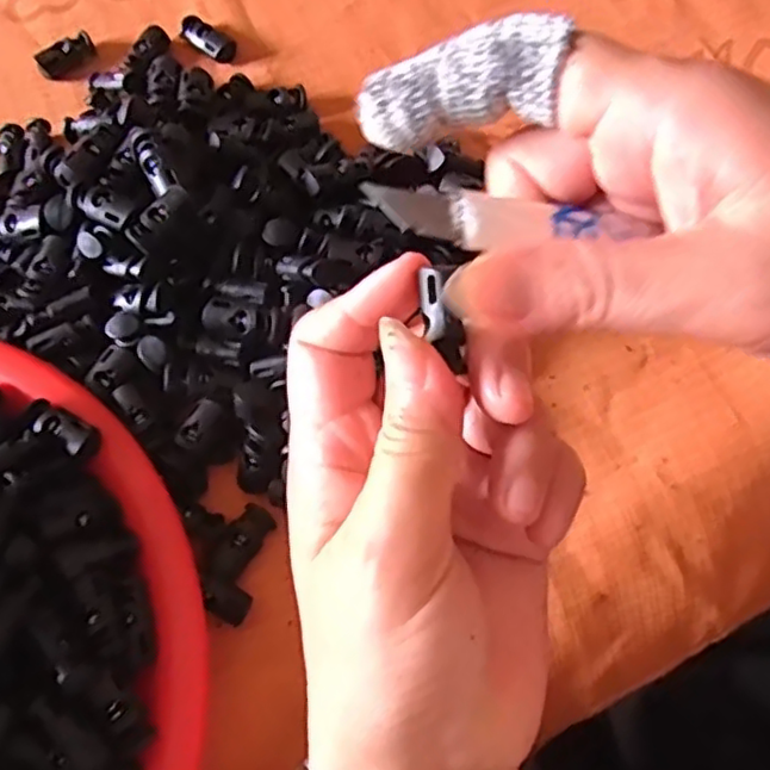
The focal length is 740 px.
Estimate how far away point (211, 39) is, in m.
0.345
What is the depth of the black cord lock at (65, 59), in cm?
34.5
